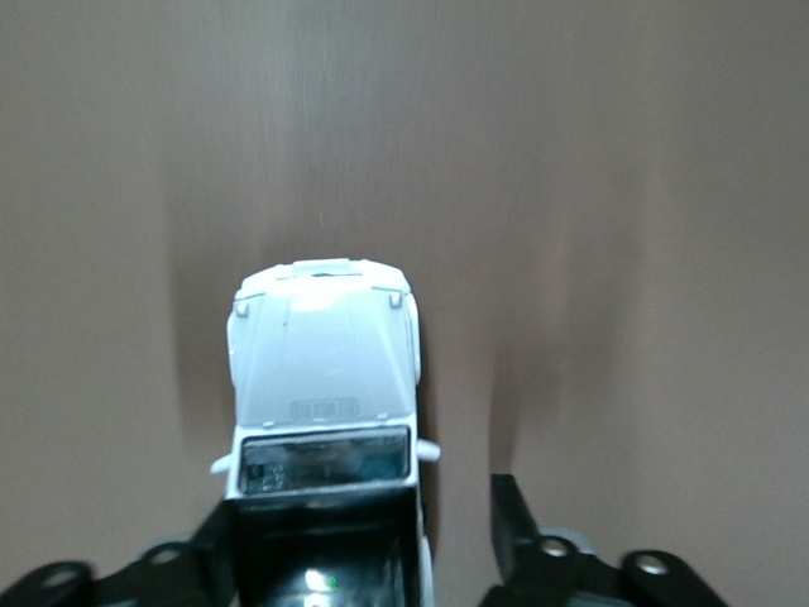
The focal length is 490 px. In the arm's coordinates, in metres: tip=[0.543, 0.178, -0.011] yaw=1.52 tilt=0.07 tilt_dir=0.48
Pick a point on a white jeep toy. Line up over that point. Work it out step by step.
White jeep toy: pixel (325, 366)
Where the gripper would land: (377, 494)
Offset right in the picture: about -0.012 m
Offset up in the picture: about 0.051 m
Picture right, in the arm's axes = (cos(yaw), sin(yaw)) = (cos(1.52), sin(1.52)) = (0.051, 0.999)
Picture up, in the arm's axes = (-sin(yaw), cos(yaw)) = (-0.999, 0.051)
Move = offset right * picture right + offset up * picture up = -0.012 * (0.051, 0.999) + 0.051 * (-0.999, 0.051) = (-0.052, -0.009) m
Goal = tip + move = (0.543, 0.178) + (-0.052, -0.009) = (0.491, 0.169) m
Distance to move = sqrt((-0.052)^2 + (-0.009)^2) = 0.053 m
Lined up before moving (within 0.02 m)? 0.053 >= 0.02, so no
